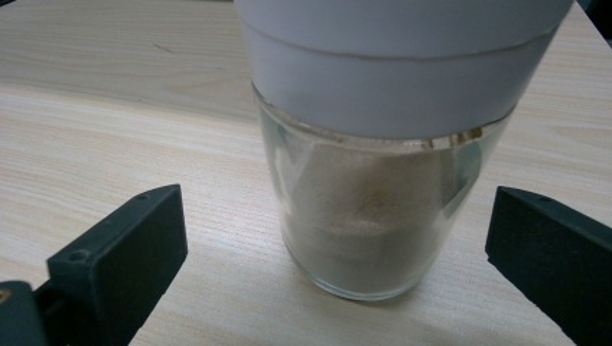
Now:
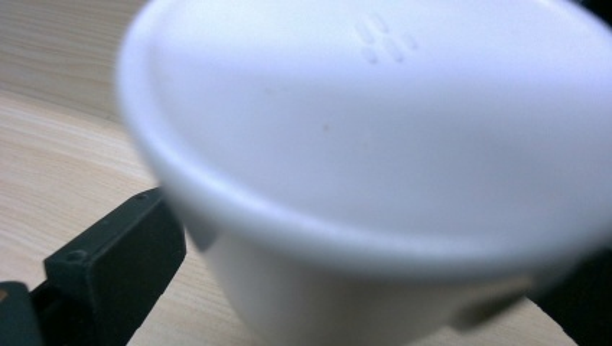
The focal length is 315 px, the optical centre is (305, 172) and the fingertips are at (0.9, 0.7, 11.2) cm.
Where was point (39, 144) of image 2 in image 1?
[77, 126]
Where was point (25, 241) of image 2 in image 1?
[63, 203]
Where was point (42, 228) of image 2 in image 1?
[79, 191]
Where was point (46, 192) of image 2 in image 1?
[83, 162]
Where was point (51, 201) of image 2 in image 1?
[87, 169]
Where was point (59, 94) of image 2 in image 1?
[95, 87]
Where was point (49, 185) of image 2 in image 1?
[86, 156]
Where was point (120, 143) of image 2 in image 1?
[151, 119]
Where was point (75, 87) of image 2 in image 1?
[110, 80]
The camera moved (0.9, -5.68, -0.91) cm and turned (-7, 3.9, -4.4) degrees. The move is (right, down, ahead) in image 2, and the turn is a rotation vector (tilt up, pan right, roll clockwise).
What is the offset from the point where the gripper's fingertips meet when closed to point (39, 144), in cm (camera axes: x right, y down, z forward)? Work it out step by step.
Match in image 1: (77, 126)
Lens distortion: small
Corrected for the turn = (77, 126) rotated by (7, -3.9, 4.4) degrees = (41, 62)
Disparity in y = 62 - 144 = -82 px
Pixels from centre = 62 - 172 = -110 px
Depth = (focal length × move down - pixels from centre × move ahead) / disparity = (315 × (-5.68) - (-110) × (-0.91)) / (-82) = (-1789.2 - 100.1) / (-82) = -1889.3 / (-82) = 23.0 cm
Right of the camera ≈ -19.6 cm
Down from the camera ≈ -2.1 cm
From the fingertips = (right, down, depth) - fingertips = (-19.6, -2.1, 23.0) - (0.9, 0.7, 11.2) = (-20.5, -2.8, 11.8) cm
Would the fingertips close on that exact spot? no
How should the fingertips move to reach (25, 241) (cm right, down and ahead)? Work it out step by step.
Match in image 1: (63, 203)
Lens distortion: small
Corrected for the turn = (63, 203) rotated by (7, -3.9, 4.4) degrees = (27, 145)
Disparity in y = 145 - 241 = -96 px
Pixels from centre = 145 - 172 = -27 px
Depth = (focal length × move down - pixels from centre × move ahead) / disparity = (315 × (-5.68) - (-27) × (-0.91)) / (-96) = (-1789.2 - 24.57) / (-96) = -1813.77 / (-96) = 18.9 cm
Right of the camera ≈ -17.0 cm
Down from the camera ≈ 4.2 cm
From the fingertips = (right, down, depth) - fingertips = (-17.0, 4.2, 18.9) - (0.9, 0.7, 11.2) = (-17.9, 3.5, 7.7) cm
Would the fingertips close on that exact spot? no
